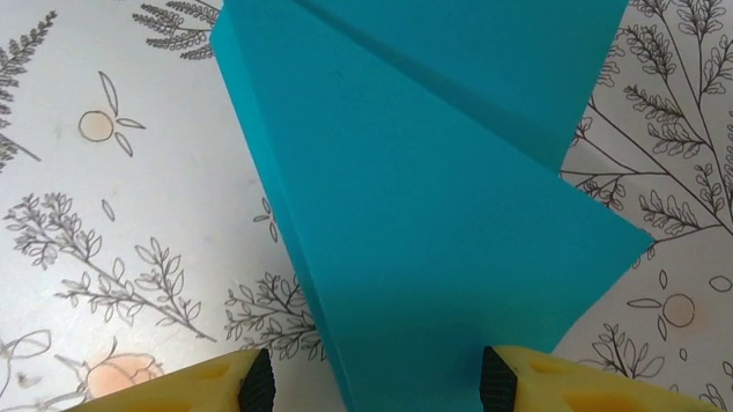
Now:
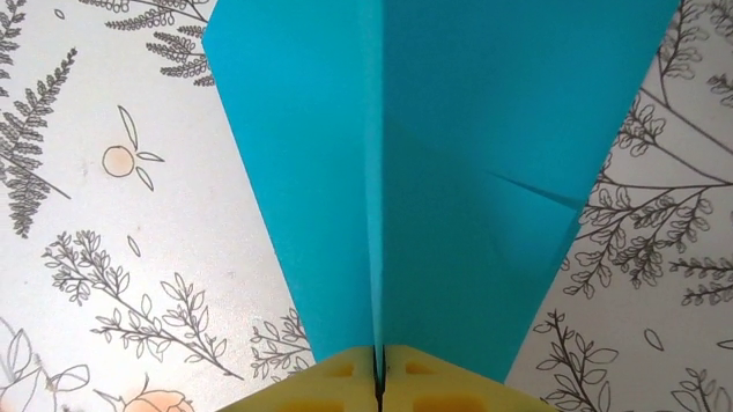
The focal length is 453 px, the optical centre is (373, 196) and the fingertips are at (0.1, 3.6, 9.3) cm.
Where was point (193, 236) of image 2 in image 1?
[172, 202]
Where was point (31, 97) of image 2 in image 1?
[2, 56]
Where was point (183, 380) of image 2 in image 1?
[153, 343]
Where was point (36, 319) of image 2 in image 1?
out of view
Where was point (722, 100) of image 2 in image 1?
[634, 105]
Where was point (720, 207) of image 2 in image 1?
[631, 191]
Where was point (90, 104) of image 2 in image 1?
[68, 68]
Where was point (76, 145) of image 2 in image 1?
[51, 107]
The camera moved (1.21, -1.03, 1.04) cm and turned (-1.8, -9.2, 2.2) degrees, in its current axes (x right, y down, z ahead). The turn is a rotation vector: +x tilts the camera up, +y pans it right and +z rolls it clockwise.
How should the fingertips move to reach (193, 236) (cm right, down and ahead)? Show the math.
Same point in image 1: (172, 202)
Lens distortion: small
With the camera's turn undone = (172, 202) rotated by (1.8, 9.2, -2.2) degrees = (254, 194)
Shift in x = 254 - 193 = 61 px
Pixels from centre = 254 - 373 = -119 px
Depth = (focal length · move right - pixels from centre · move ahead) / shift = (453 · 1.21 - (-119) · 1.04) / 61 = (548.13 - (-123.76)) / 61 = 671.89 / 61 = 11.0 cm
Right of the camera = (x - centre x) · depth / focal length = (193 - 373) · 11.0 / 453 = -4.4 cm
Down from the camera = (y - centre y) · depth / focal length = (236 - 196) · 11.0 / 453 = 1.0 cm
Offset = (right, down, depth) - fingertips = (-4.4, 1.0, 11.0) - (0.1, 3.6, 9.3) = (-4.5, -2.6, 1.7) cm
Between the fingers? no
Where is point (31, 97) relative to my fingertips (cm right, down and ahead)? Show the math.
Same point in image 1: (2, 56)
Lens distortion: small
With the camera's turn undone = (2, 56) rotated by (1.8, 9.2, -2.2) degrees = (103, 68)
Shift in x = 103 - 31 = 72 px
Pixels from centre = 103 - 373 = -270 px
Depth = (focal length · move right - pixels from centre · move ahead) / shift = (453 · 1.21 - (-270) · 1.04) / 72 = (548.13 - (-280.8)) / 72 = 828.93 / 72 = 11.5 cm
Right of the camera = (x - centre x) · depth / focal length = (31 - 373) · 11.5 / 453 = -8.7 cm
Down from the camera = (y - centre y) · depth / focal length = (97 - 196) · 11.5 / 453 = -2.5 cm
Offset = (right, down, depth) - fingertips = (-8.7, -2.5, 11.5) - (0.1, 3.6, 9.3) = (-8.8, -6.1, 2.2) cm
Between the fingers? no
